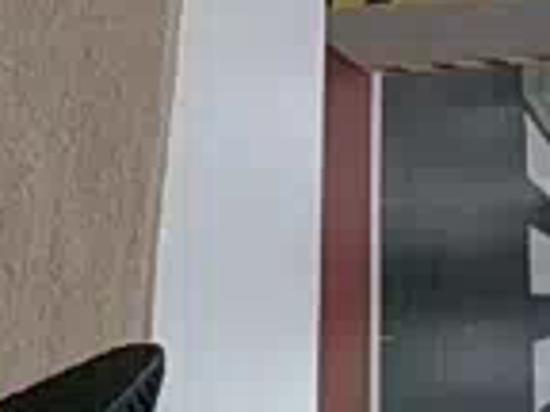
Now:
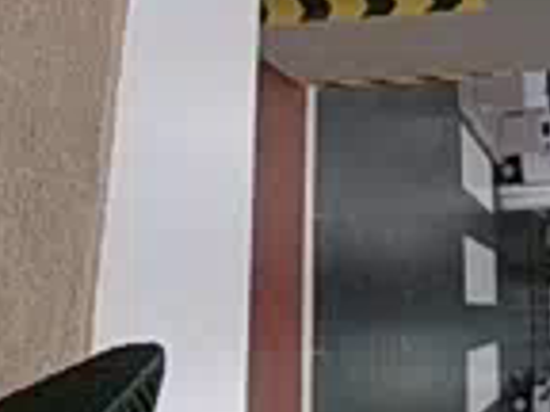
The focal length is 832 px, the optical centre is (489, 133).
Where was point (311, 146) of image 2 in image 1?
[376, 133]
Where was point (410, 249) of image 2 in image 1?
[474, 238]
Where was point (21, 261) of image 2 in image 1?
[78, 190]
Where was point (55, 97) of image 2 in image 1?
[114, 17]
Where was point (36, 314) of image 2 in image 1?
[95, 250]
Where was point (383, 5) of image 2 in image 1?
out of view
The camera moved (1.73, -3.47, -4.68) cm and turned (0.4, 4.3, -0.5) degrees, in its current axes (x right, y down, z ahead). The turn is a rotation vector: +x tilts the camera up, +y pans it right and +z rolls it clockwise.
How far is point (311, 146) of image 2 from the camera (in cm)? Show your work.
Same point in image 1: (376, 133)
Lens distortion: small
With the camera's turn undone = (376, 133) rotated by (-0.4, -4.3, 0.5) degrees = (312, 138)
Parallax in y = 138 - 146 = -8 px, too small to triangulate
Depth ≈ 329.8 cm
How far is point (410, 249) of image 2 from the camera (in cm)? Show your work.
Same point in image 1: (474, 238)
Lens distortion: small
With the camera's turn undone = (474, 238) rotated by (-0.4, -4.3, 0.5) degrees = (410, 244)
Parallax in y = 244 - 249 = -5 px, too small to triangulate
Depth ≈ 498.0 cm
